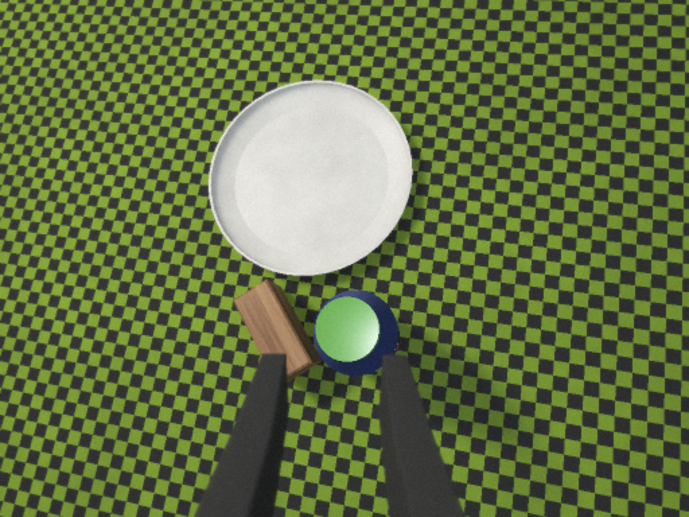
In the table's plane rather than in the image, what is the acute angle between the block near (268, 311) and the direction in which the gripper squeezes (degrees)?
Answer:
59°.
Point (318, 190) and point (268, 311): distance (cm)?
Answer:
10.5 centimetres.
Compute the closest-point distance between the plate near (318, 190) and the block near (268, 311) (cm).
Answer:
0.9 centimetres.
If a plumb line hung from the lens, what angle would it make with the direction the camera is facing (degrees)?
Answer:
14°.
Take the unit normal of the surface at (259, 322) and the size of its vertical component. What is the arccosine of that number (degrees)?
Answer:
0°.
